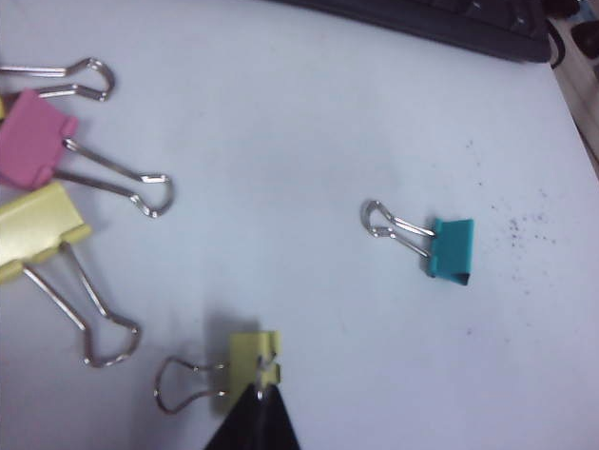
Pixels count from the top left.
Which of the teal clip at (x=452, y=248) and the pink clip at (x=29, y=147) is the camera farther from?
The teal clip
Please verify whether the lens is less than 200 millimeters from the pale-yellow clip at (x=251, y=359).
Yes
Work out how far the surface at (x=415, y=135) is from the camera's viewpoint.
~197 millimeters
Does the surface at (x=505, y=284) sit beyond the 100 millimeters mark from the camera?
Yes
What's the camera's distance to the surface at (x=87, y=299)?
~114 millimeters
